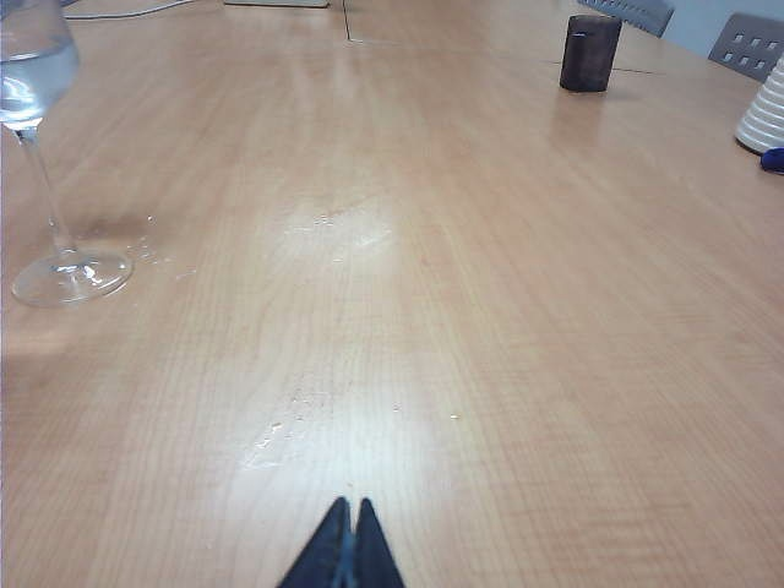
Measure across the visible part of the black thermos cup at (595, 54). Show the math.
Real size ≈ 7.1 cm
Opposite edges: (565, 50), (613, 57)
Apparent size = √((613 − 565)² + (57 − 50)²) = 49 px
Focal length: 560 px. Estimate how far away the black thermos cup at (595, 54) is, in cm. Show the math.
Depth = focal length × real size ÷ apparent size = 560 × 7.1 ÷ 49 = 81.1 cm
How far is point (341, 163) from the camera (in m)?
0.589
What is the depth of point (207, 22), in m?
1.272
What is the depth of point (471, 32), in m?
1.260
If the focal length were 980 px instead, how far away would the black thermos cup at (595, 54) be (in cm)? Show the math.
Depth = focal length × real size ÷ apparent size = 980 × 7.1 ÷ 49 = 142.0 cm
